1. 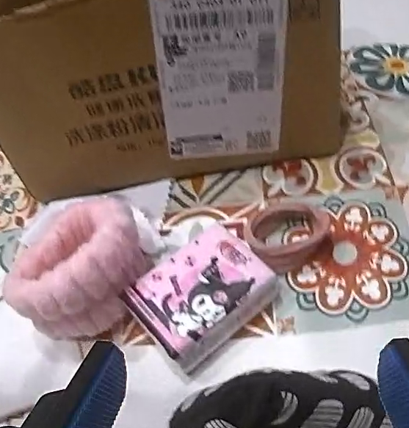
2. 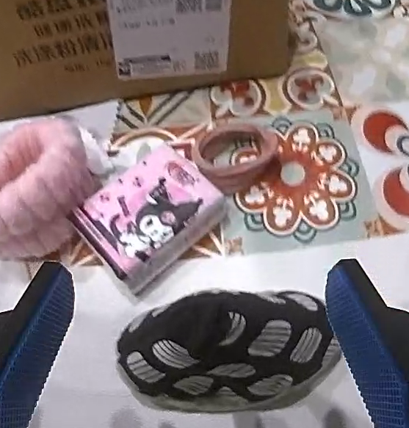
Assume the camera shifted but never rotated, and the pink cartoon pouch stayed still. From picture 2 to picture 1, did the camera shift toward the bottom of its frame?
No
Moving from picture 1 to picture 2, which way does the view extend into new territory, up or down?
Down
